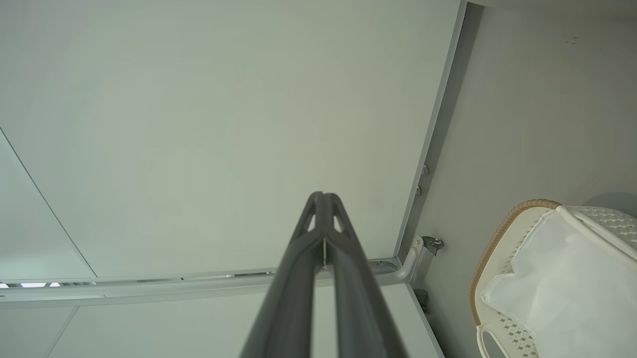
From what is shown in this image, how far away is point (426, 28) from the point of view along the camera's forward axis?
0.60 meters

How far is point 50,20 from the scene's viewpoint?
0.49m

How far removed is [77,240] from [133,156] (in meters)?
0.41

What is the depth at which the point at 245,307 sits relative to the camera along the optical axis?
2.618 ft

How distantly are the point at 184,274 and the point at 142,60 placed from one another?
756 mm

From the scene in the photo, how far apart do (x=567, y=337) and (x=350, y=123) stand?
611 mm

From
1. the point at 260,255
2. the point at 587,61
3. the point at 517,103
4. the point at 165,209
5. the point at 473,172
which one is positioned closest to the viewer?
the point at 587,61

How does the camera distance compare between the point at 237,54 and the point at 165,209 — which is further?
the point at 165,209

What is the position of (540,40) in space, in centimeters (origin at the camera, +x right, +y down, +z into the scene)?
(43.0, -26.8, 46.7)

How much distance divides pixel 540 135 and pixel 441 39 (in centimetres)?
32.2

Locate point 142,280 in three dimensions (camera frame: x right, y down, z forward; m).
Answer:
(-0.671, 0.387, 0.926)

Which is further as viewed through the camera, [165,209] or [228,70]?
[165,209]

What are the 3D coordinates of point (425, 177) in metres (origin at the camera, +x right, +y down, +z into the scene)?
(0.383, -0.005, 0.897)

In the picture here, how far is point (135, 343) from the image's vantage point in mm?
683

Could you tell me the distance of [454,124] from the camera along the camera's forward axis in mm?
736

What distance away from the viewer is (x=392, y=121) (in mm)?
718

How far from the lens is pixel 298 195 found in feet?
2.69

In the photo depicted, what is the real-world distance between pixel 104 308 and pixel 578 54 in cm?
133.5

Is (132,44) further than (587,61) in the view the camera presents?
Yes

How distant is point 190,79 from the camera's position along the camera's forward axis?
603mm

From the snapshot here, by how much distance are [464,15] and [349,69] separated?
0.30 metres

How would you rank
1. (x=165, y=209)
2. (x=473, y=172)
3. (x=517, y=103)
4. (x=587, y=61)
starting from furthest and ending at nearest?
(x=165, y=209) → (x=473, y=172) → (x=517, y=103) → (x=587, y=61)

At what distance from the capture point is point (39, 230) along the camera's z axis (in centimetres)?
73.3
